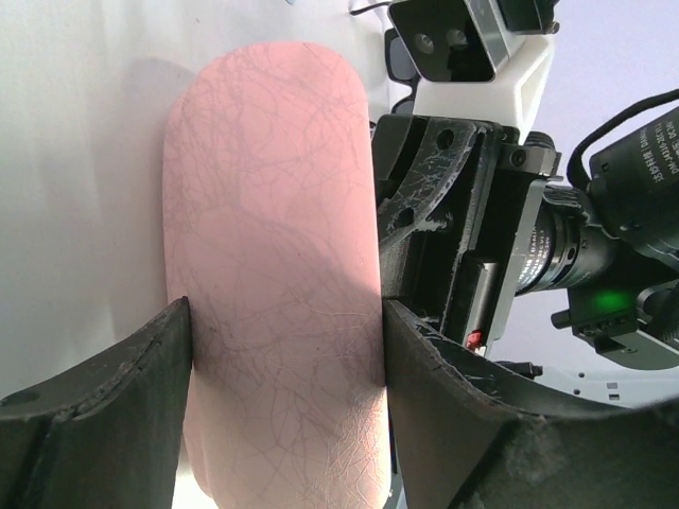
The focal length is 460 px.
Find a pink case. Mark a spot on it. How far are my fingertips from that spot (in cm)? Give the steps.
Where the fingertips would meet: at (288, 312), depth ~ 14.9 cm
Pink case: at (267, 164), depth ~ 13.3 cm
Forward = object depth - fingertip depth = 13.3 - 14.9 = -1.6 cm
Right of the fingertips ~ -0.6 cm
Down from the fingertips ~ -4.5 cm
Total distance = sqrt(forward**2 + right**2 + down**2) = sqrt((-1.6)**2 + (-0.6)**2 + (-4.5)**2) = 4.8 cm
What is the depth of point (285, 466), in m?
0.129
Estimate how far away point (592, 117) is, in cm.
67.8
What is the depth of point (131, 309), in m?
0.157
